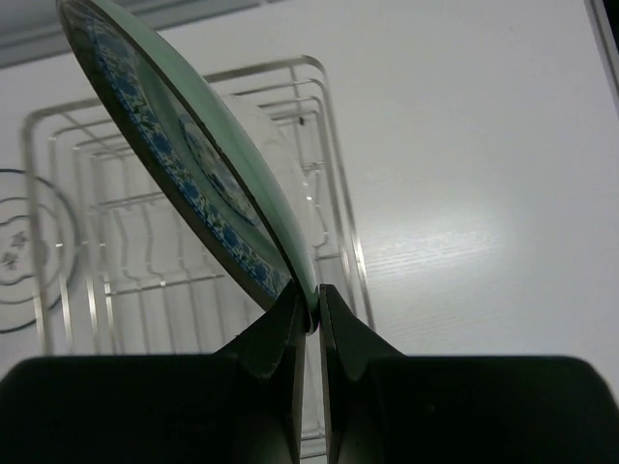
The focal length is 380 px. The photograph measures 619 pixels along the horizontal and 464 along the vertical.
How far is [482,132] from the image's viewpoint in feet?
1.484

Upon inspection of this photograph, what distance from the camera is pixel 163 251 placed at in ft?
1.516

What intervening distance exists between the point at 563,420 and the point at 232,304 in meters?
0.442

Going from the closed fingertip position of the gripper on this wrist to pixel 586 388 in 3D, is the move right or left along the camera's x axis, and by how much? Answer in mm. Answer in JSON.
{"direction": "right", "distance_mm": 26}

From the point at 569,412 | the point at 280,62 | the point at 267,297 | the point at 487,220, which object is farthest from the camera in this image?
the point at 487,220

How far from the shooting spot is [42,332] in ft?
1.500

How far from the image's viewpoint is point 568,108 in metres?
0.449

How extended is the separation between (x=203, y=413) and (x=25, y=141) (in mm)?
571

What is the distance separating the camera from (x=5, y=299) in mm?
464

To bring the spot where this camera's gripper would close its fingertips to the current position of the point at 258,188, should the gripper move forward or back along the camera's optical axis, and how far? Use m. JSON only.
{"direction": "back", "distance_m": 0.042}

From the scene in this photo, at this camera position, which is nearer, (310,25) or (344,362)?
(344,362)

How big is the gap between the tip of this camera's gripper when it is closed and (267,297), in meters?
0.029

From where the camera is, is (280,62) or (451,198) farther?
(451,198)

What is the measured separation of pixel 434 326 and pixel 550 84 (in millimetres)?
321

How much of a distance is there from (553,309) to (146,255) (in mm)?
482

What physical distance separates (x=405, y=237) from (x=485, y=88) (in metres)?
0.206

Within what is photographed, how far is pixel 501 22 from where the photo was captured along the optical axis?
463 mm

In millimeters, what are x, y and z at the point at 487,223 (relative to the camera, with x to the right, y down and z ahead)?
(200, -15, 442)

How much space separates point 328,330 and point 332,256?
34.7 centimetres

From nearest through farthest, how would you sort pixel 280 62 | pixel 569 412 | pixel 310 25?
pixel 569 412, pixel 280 62, pixel 310 25

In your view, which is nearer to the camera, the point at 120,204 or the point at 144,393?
the point at 144,393

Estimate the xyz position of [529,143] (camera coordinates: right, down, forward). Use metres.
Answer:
(0.253, -0.111, 0.448)

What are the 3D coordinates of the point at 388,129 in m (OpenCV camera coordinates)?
(0.087, -0.130, 0.459)

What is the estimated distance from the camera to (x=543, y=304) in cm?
43.1

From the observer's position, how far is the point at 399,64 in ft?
1.528

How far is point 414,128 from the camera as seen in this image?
1.502 ft

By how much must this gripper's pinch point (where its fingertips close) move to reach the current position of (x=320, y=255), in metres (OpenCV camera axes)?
(0.008, 0.001, 0.300)
